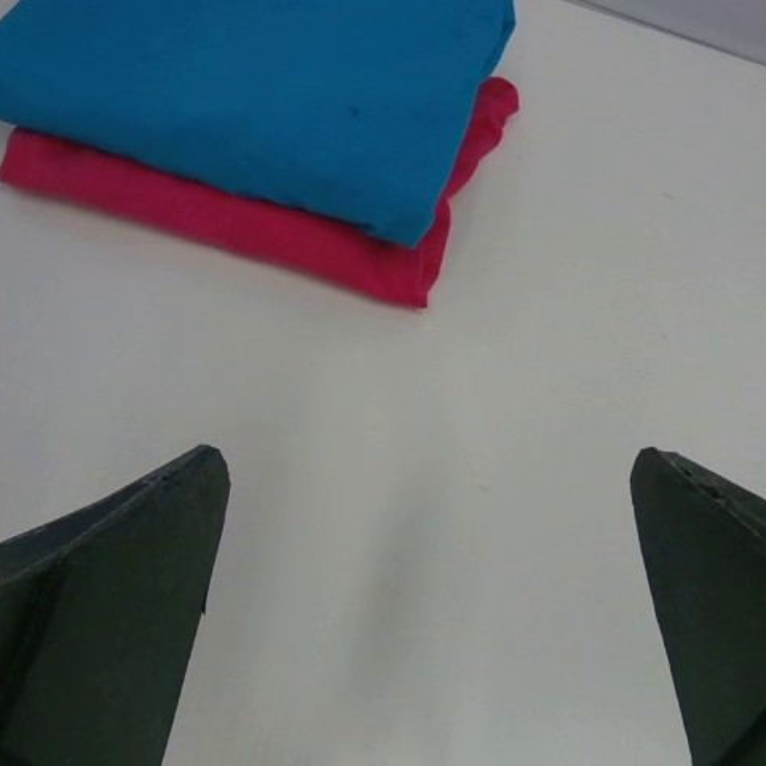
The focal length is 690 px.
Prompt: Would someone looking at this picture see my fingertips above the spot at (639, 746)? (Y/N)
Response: Y

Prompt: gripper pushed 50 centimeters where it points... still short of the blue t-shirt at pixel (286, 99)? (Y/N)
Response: N

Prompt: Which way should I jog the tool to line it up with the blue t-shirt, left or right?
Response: Left

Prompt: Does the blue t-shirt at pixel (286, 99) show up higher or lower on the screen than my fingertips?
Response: Higher

